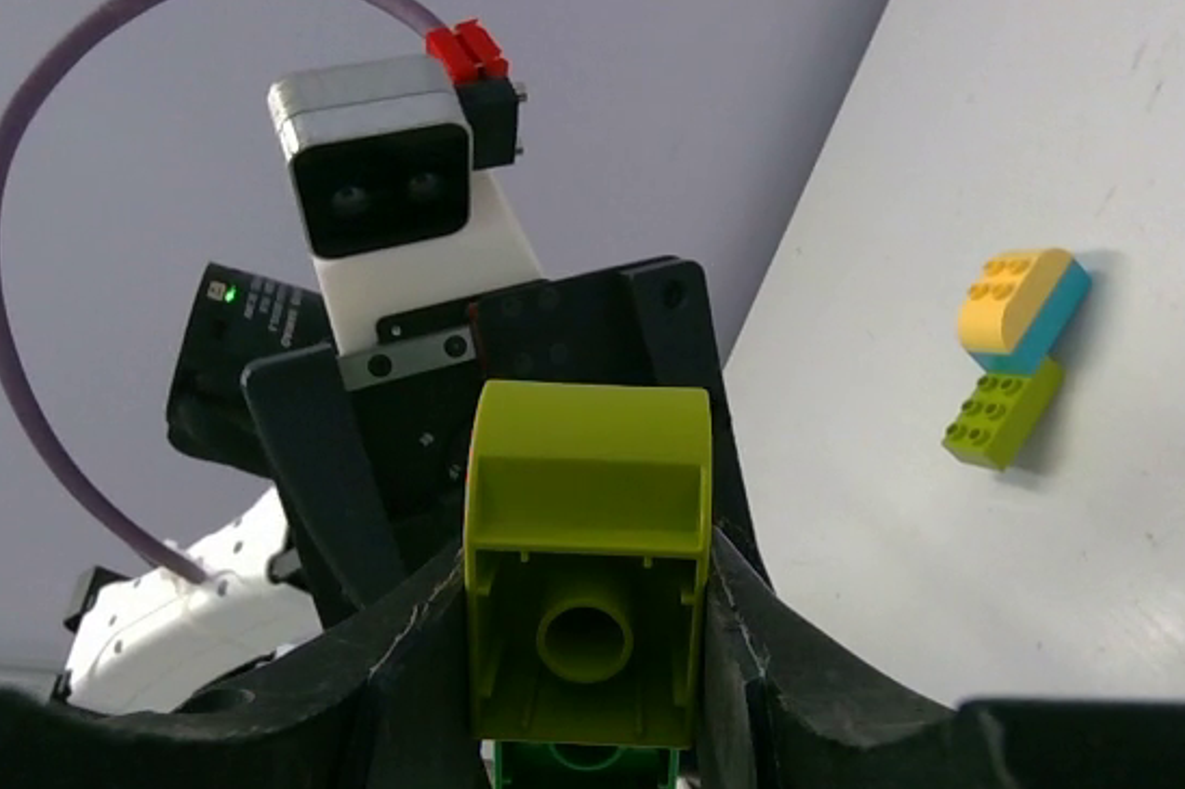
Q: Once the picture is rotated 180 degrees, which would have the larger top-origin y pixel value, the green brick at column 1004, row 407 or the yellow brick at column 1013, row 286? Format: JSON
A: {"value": "the yellow brick"}
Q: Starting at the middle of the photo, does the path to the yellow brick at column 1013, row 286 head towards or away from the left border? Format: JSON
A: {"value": "away from"}
